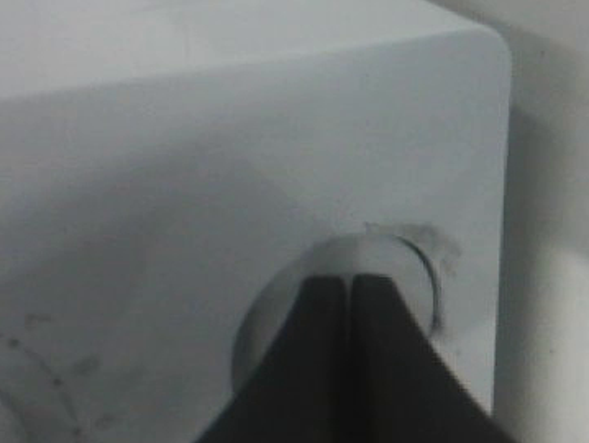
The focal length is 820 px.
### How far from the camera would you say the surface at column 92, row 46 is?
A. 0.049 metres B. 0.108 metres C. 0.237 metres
B. 0.108 metres

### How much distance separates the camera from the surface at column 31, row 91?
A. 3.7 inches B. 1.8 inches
A. 3.7 inches

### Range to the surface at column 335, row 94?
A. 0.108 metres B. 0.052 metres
A. 0.108 metres

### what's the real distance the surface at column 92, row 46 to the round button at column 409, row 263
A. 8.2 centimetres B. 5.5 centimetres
B. 5.5 centimetres

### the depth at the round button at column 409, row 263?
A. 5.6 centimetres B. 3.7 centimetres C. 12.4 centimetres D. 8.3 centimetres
C. 12.4 centimetres

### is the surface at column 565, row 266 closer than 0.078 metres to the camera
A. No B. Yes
A. No

